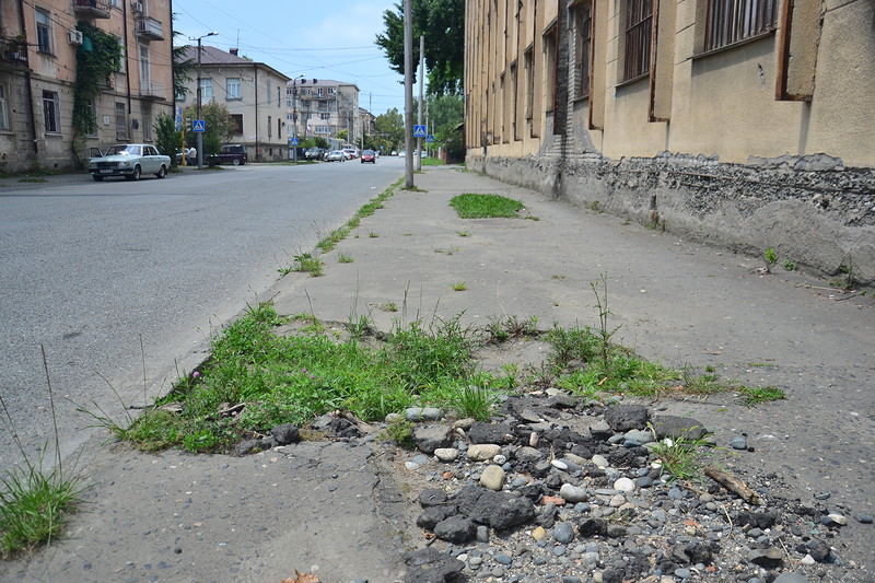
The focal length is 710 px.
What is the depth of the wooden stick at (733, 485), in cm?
267.4
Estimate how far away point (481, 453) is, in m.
3.035
